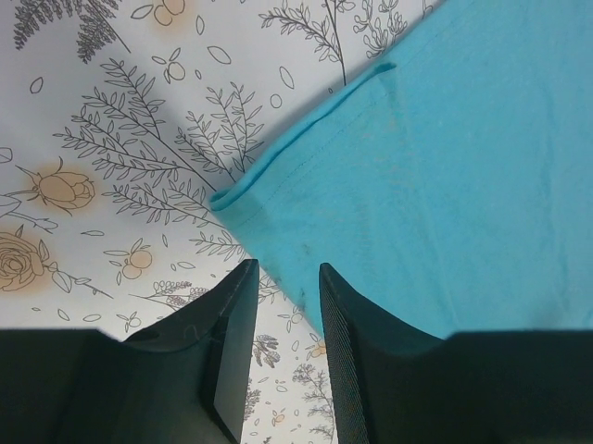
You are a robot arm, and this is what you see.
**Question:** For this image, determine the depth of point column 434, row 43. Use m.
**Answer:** Roughly 0.187 m.

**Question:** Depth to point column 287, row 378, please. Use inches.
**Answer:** Close to 10.0 in.

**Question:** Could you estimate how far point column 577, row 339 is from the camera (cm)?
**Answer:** Maybe 3.3 cm.

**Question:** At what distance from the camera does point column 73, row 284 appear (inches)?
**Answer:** It's about 6.4 in away.

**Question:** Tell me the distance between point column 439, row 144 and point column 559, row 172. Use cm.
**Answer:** Roughly 14.6 cm in a straight line.

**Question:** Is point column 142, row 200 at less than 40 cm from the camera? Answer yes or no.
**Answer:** Yes

